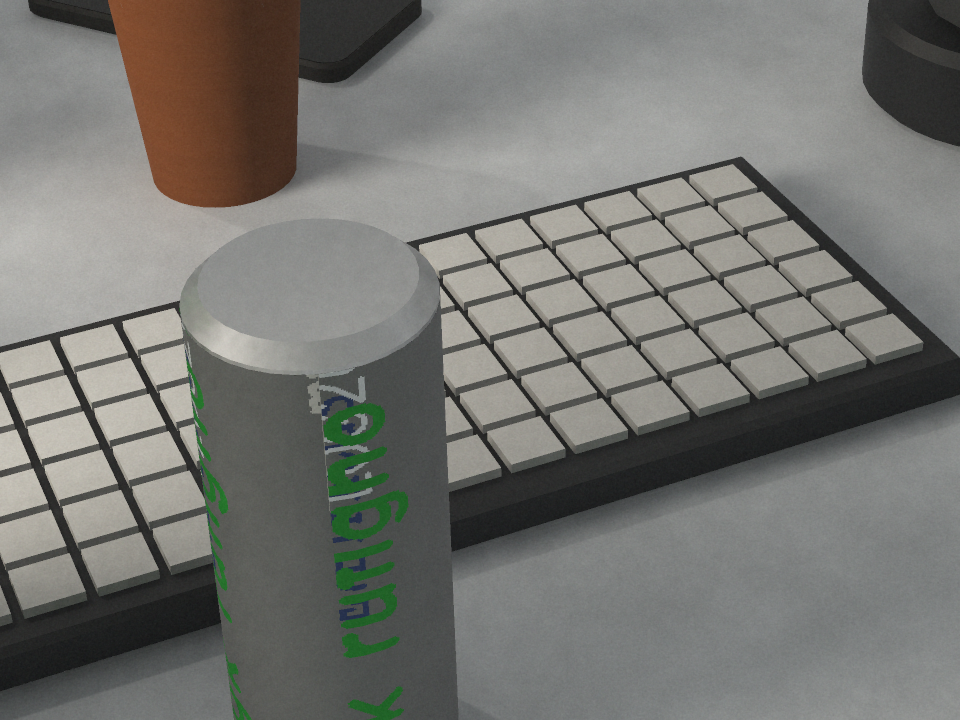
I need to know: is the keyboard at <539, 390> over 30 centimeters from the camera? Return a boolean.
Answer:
true
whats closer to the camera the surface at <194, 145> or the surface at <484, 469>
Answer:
surface at <484, 469>
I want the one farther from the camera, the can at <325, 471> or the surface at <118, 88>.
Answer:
surface at <118, 88>
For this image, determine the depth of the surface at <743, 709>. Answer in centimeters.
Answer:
50.7
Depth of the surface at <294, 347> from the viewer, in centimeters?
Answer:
40.5
